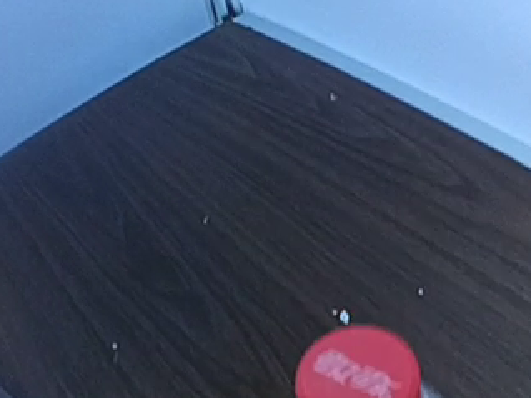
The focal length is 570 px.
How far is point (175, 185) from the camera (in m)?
0.425
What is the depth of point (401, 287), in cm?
33.1
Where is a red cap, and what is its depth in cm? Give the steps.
Position in the image: (360, 373)
Edge pixels: (297, 393), (420, 393)
Apparent span = 420 - 297 = 123 px
Actual span ≈ 2.8 cm
Distance from the camera = focal length * actual span / apparent span = 570 * 2.8 / 123 = 13.0 cm
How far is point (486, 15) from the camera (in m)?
0.375
